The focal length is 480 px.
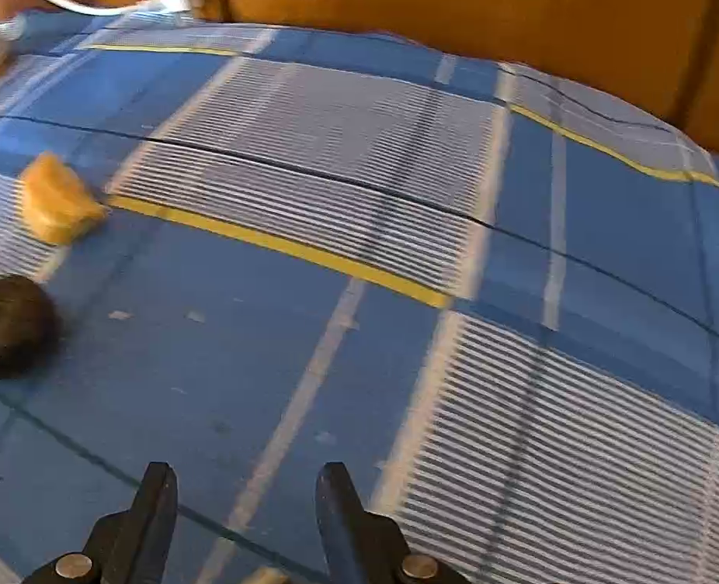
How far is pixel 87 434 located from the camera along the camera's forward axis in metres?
0.139

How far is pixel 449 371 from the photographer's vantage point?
16.5 cm

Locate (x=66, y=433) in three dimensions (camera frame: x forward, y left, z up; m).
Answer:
(0.138, 0.101, -0.048)

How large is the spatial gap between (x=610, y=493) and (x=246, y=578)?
126 millimetres

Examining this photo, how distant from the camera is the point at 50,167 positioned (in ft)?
0.608

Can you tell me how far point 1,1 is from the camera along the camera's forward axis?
0.367 m

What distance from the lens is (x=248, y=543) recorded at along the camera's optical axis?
125mm

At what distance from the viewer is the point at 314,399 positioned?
0.512ft

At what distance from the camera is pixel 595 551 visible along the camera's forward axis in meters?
0.130

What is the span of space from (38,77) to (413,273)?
34.2 cm

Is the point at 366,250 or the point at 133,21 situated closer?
the point at 366,250

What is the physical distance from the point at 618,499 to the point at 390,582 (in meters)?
0.112

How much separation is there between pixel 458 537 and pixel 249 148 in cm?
19.9

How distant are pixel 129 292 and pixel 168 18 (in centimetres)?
30.7

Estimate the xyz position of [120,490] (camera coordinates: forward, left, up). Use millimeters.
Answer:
(129, 75, -64)

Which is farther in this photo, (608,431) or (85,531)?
(608,431)

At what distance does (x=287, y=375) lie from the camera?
16.0cm

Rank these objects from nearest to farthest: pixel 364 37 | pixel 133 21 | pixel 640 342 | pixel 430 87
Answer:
1. pixel 640 342
2. pixel 430 87
3. pixel 364 37
4. pixel 133 21

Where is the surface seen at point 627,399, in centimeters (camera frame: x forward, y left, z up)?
(16.3, -10.7, -3.7)

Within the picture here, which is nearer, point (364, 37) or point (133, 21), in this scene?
point (364, 37)

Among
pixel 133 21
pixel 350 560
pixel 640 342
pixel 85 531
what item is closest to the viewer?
pixel 350 560

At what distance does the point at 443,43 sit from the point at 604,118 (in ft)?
0.440

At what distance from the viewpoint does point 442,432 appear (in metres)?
0.152
